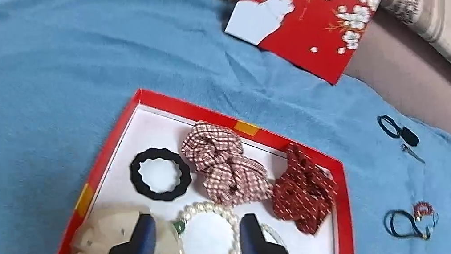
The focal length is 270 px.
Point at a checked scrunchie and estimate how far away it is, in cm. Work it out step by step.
Location: (223, 162)
Edge pixels: (199, 121), (249, 202)
Apparent span = sqrt((249 - 199)^2 + (202 - 121)^2) = 95 px
True span: about 9.0 cm
Depth = focal length * true span / apparent span = 270 * 9.0 / 95 = 25.6 cm
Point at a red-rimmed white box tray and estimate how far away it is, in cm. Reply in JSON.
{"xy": [343, 202], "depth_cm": 28.2}
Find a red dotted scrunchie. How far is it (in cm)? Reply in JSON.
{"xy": [303, 194], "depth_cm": 26.1}
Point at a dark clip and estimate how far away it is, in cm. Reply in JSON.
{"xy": [399, 133], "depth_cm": 43.3}
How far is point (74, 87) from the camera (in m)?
0.29
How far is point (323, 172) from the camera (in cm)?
28.6
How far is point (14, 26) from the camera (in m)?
0.34
